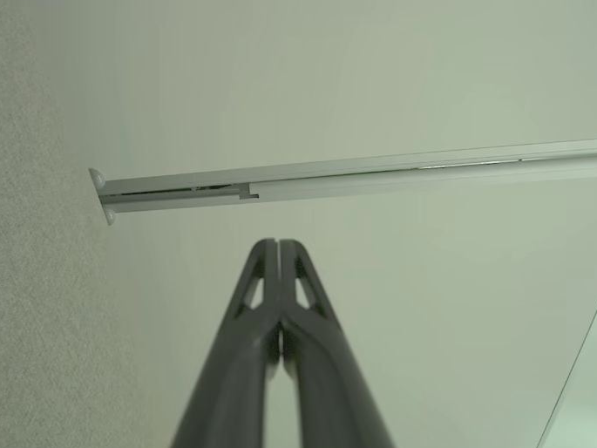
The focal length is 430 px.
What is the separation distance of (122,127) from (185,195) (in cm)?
16.0

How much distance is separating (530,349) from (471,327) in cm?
20.3

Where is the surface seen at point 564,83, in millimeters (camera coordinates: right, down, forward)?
(467, -247, 738)

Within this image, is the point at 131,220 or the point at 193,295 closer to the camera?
the point at 131,220

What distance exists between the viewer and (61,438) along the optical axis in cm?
27.8

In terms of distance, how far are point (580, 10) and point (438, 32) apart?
0.770 ft

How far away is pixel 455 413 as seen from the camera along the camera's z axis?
1200 millimetres

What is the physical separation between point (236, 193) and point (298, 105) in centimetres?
19.7

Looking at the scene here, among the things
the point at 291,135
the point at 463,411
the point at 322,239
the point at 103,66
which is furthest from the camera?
the point at 463,411

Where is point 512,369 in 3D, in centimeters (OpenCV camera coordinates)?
(56.9, 38.3, 112.3)

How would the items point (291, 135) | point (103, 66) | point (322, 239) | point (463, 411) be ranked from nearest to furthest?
1. point (103, 66)
2. point (291, 135)
3. point (322, 239)
4. point (463, 411)

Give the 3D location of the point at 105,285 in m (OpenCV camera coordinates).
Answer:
(-0.176, 0.056, 0.386)

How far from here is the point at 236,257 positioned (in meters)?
0.853

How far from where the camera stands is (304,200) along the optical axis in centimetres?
80.4

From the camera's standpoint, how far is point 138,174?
74.5 cm

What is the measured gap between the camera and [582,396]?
1.200 m

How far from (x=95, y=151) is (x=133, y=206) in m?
0.119

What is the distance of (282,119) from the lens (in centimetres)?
72.0

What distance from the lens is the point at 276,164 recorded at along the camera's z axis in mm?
764

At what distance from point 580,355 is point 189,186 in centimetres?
107.6

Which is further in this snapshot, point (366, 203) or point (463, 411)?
point (463, 411)

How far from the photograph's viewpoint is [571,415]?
124.5 centimetres
